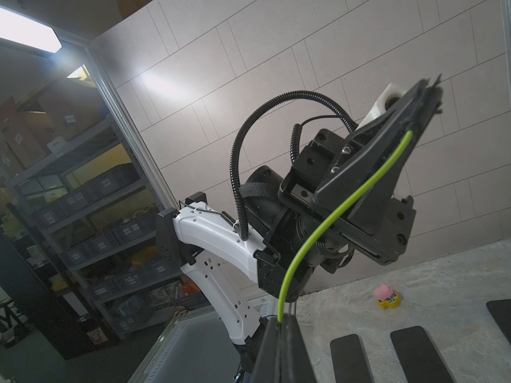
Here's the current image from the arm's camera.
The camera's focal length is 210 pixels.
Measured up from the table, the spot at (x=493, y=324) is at 0.0 in.
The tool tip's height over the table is 15.8 in.
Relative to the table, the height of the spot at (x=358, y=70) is 21.4 in.
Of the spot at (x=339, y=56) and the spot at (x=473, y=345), the spot at (x=473, y=345) is lower.
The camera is 18.5 in above the table.
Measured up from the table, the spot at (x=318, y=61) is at 24.0 in.
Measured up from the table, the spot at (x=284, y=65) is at 25.1 in.
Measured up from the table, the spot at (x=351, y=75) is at 21.3 in.
